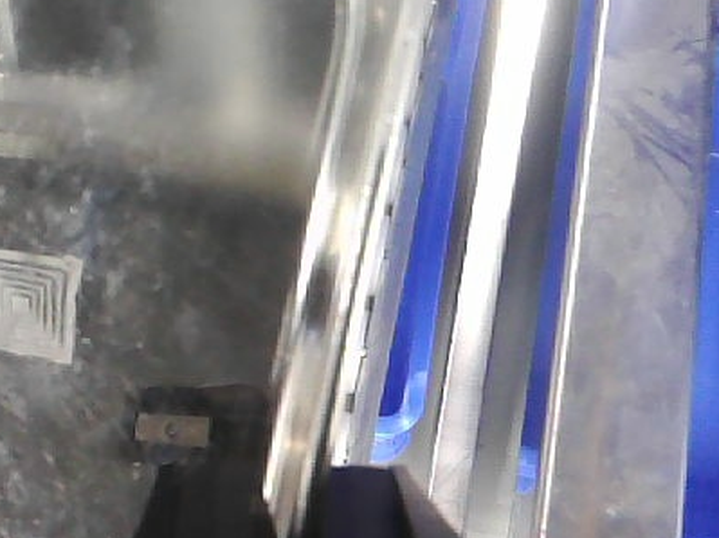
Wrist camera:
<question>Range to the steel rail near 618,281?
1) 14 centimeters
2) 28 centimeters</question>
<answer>2)</answer>
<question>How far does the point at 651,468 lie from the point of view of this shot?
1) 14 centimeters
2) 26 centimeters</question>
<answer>2)</answer>
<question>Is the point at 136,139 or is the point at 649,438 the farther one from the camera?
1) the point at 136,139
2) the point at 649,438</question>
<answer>2)</answer>
